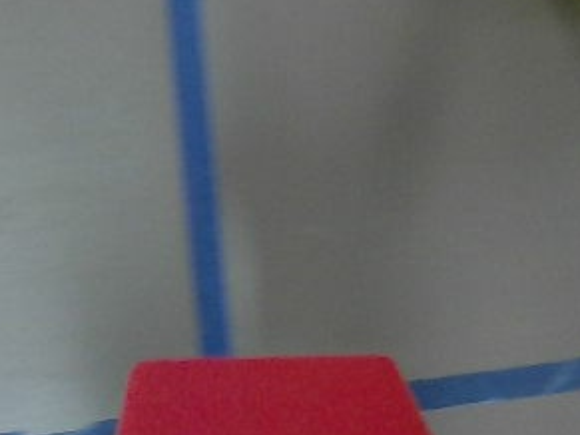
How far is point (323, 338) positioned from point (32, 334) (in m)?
0.09

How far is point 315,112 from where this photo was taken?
276 millimetres

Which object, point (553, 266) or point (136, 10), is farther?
point (553, 266)

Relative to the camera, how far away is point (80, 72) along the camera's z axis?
0.880 feet

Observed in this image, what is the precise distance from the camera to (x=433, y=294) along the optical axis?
28.9 centimetres

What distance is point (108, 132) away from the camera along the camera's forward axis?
0.892 feet

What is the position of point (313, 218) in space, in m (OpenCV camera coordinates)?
(0.007, 0.000, 0.282)

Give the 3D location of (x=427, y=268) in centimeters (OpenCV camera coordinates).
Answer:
(4.1, 1.5, 28.8)

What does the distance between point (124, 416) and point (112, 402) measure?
14.9cm

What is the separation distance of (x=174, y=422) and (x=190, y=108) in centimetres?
14.7

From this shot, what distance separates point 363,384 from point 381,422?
12mm

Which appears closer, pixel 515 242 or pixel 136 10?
pixel 136 10

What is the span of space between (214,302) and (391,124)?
0.08 m

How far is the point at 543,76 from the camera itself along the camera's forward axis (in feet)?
0.92

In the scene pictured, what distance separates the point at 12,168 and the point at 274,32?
0.289ft

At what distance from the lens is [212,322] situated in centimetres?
28.4

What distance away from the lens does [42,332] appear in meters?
0.28

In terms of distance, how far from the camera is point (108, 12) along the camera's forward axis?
0.27 meters

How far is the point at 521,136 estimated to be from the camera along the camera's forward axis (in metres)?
0.28

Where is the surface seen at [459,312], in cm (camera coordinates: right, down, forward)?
(5.1, 2.9, 29.1)
